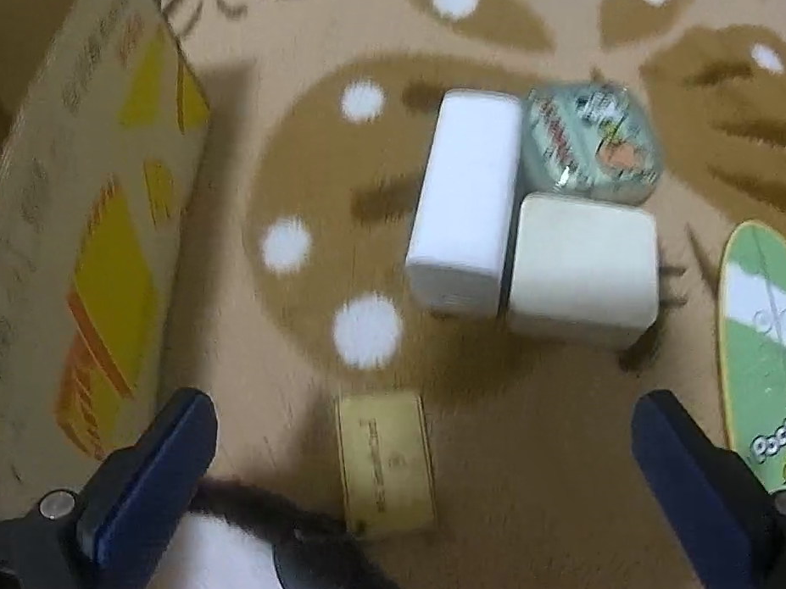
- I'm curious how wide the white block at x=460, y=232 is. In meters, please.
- 0.028 meters.
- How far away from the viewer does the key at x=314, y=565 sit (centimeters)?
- 14.7 centimeters.
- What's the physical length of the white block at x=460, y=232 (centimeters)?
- 7.6 centimeters.
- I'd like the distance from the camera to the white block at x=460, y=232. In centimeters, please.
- 15.3 centimeters.
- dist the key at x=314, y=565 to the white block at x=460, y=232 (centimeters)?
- 11.9 centimeters.
